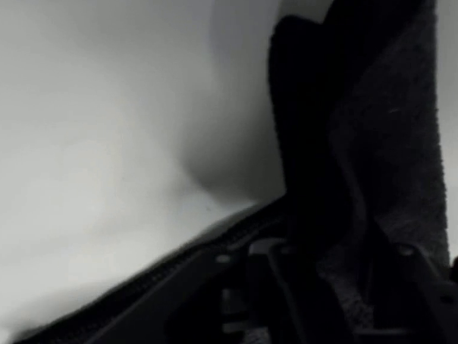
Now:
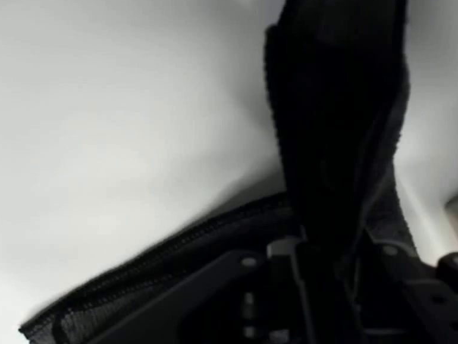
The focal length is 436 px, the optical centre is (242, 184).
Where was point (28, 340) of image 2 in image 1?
out of view
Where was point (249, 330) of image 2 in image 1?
on the gripper
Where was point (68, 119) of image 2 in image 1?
[78, 151]
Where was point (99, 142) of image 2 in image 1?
[117, 174]
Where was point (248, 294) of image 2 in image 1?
on the gripper
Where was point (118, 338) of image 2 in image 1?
on the gripper
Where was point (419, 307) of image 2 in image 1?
on the gripper
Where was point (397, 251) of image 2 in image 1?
on the gripper
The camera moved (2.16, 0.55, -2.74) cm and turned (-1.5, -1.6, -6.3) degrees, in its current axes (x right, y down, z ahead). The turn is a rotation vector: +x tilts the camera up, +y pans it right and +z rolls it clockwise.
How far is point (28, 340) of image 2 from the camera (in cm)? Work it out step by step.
In image 1: out of view, so can't triangulate
Depth ≈ 22.0 cm
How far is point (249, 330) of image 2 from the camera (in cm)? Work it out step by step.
In image 1: it moves with the camera, so can't triangulate
Depth ≈ 12.3 cm
